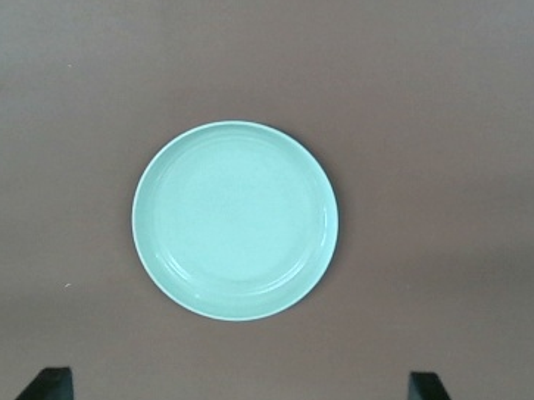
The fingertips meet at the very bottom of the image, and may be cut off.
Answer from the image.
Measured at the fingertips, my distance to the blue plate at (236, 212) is 15.9 inches.
